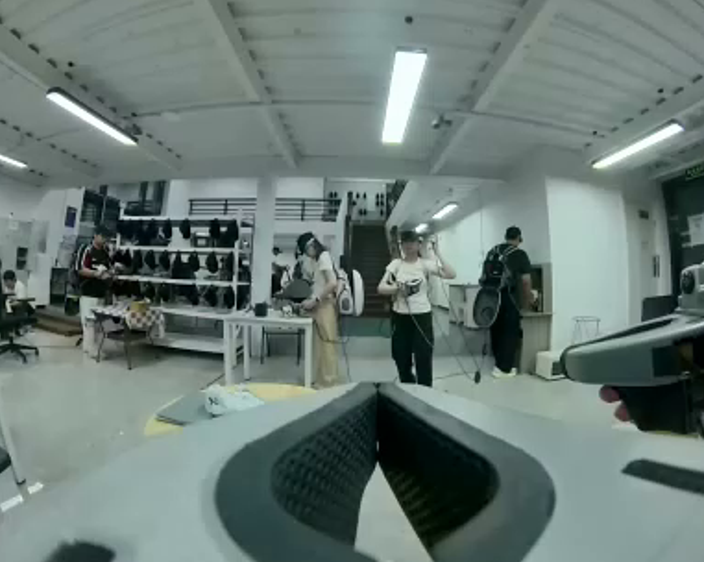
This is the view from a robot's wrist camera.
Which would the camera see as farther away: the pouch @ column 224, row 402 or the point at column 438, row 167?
The point at column 438, row 167.

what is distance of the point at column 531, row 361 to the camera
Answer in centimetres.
295 cm.

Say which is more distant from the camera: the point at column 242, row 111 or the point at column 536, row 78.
The point at column 242, row 111.

